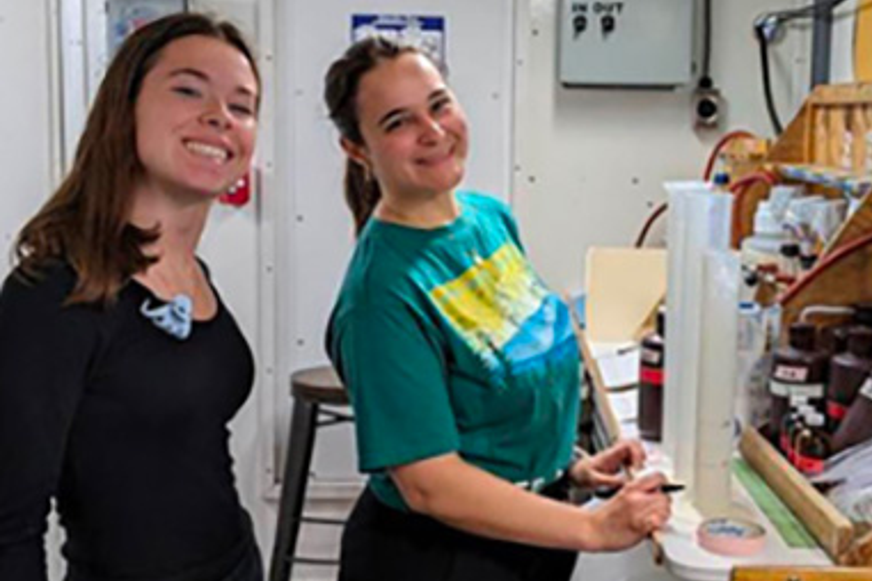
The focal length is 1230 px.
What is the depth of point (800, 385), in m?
1.734
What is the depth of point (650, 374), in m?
1.923
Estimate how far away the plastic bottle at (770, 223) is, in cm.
253.5
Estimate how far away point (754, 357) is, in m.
1.852
